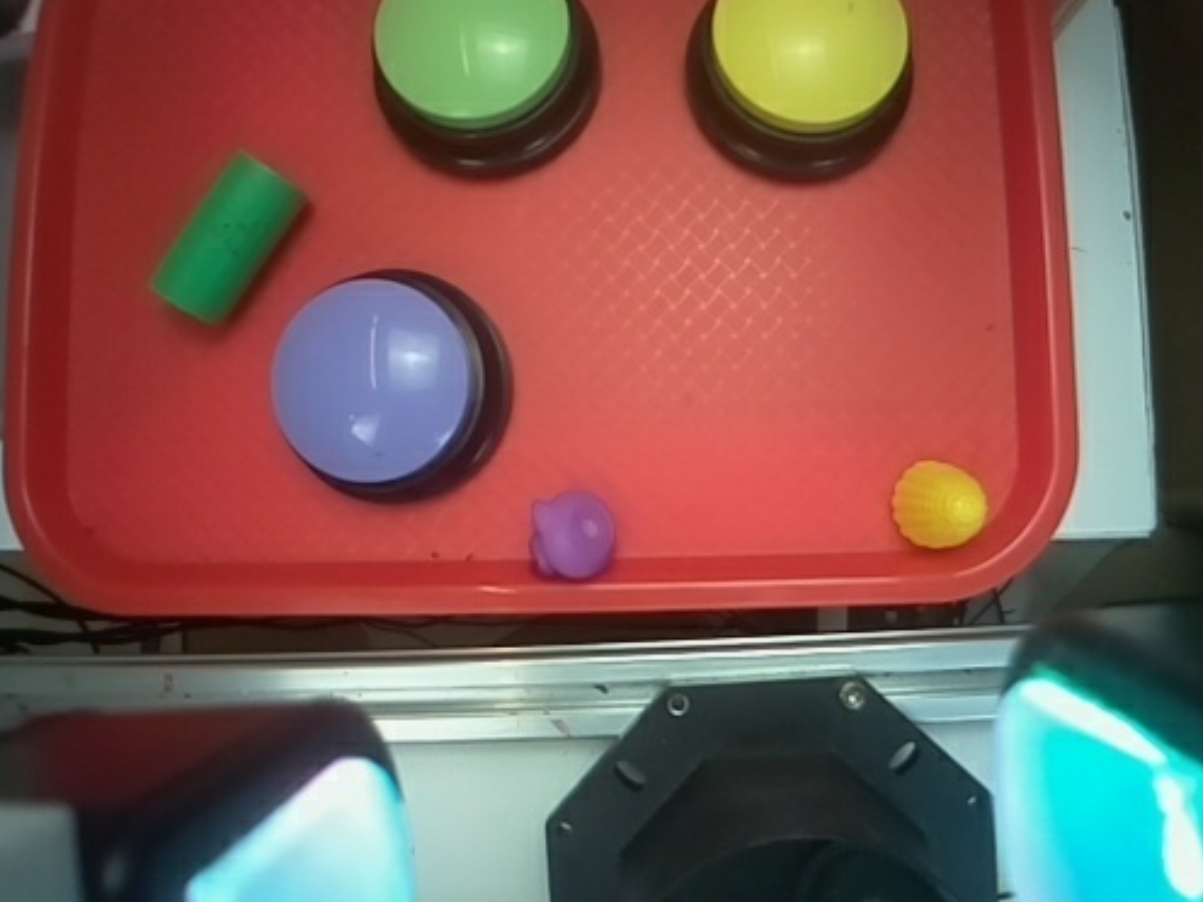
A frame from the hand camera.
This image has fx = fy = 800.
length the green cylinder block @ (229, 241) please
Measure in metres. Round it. Approximately 0.06 m.
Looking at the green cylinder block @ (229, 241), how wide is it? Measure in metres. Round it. It's about 0.03 m across.
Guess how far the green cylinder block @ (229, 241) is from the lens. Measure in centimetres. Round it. Around 28 cm.
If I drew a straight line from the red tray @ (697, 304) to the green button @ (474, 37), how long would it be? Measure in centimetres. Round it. approx 12 cm
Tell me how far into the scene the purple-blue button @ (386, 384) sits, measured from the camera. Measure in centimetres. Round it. Approximately 28 cm.
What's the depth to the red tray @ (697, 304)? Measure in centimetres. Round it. Roughly 31 cm from the viewpoint.
